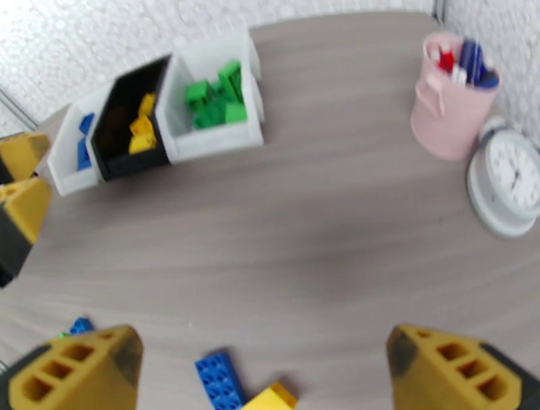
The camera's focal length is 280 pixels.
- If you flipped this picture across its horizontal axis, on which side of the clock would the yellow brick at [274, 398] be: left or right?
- left
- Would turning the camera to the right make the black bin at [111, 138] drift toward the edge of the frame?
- yes
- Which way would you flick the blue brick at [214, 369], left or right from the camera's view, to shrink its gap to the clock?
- right
